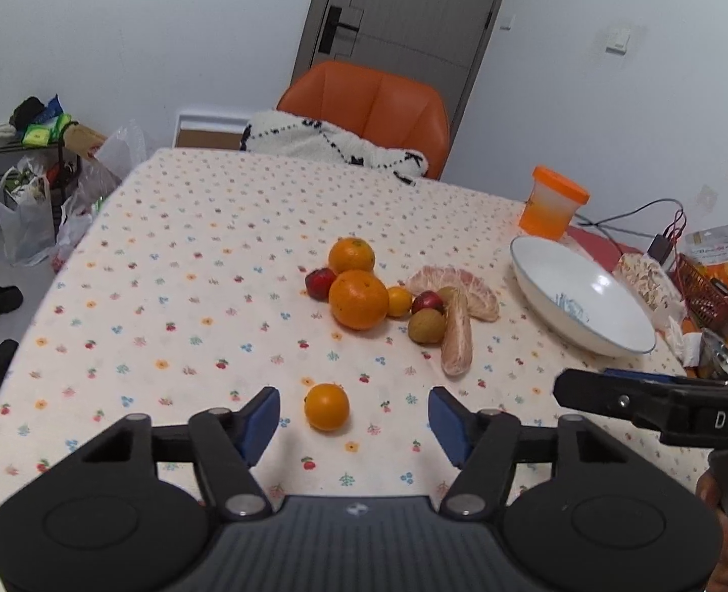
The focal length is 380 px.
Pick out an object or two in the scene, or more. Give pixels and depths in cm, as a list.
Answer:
- orange chair [375, 99]: 95.8 cm
- brownish-green round fruit [427, 325]: 26.8 cm
- red fruit [321, 282]: 27.7 cm
- little yellow-orange fruit [399, 300]: 28.5 cm
- big orange [358, 300]: 25.2 cm
- table [168, 251]: 28.2 cm

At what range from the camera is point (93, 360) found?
0.591ft

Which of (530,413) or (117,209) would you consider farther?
(117,209)

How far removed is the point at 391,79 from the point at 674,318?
0.928 meters

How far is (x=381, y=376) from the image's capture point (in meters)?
0.240

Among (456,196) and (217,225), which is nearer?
(217,225)

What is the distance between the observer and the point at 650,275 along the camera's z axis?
460 mm

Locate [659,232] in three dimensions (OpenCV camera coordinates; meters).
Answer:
(0.852, -0.190, 0.826)

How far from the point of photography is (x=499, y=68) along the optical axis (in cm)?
146.1

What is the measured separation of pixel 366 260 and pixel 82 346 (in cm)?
22.0

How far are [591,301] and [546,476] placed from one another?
11.52 inches

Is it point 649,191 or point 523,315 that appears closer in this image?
point 523,315

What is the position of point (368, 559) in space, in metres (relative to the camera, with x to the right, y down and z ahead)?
(0.001, 0.039, 0.046)

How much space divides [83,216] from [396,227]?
4.767 ft

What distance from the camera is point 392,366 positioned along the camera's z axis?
0.250 meters

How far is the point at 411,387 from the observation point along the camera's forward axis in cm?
24.0

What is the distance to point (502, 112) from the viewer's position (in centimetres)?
147.1

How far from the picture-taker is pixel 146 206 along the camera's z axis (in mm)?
329
